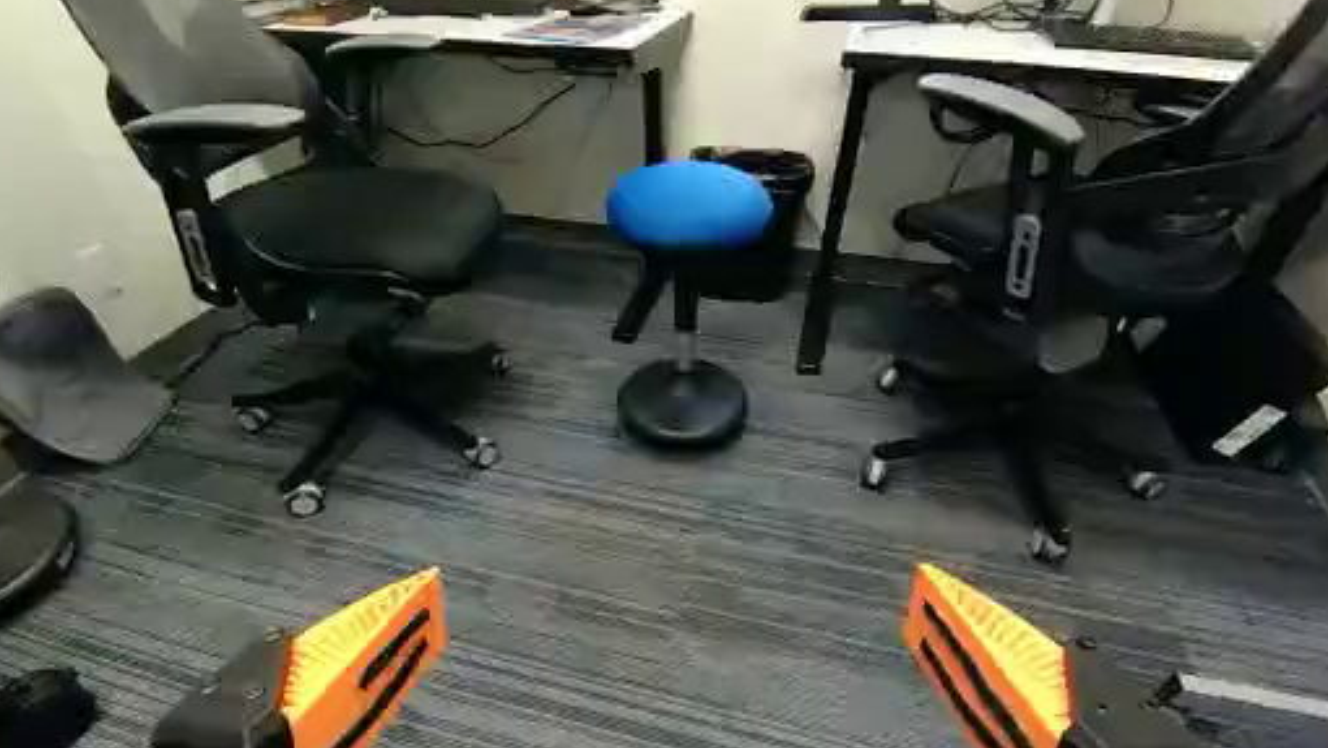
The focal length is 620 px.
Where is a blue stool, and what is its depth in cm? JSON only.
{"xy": [680, 209], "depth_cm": 111.0}
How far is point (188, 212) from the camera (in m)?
0.955
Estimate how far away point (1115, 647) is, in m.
1.105
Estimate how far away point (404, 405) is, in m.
1.498
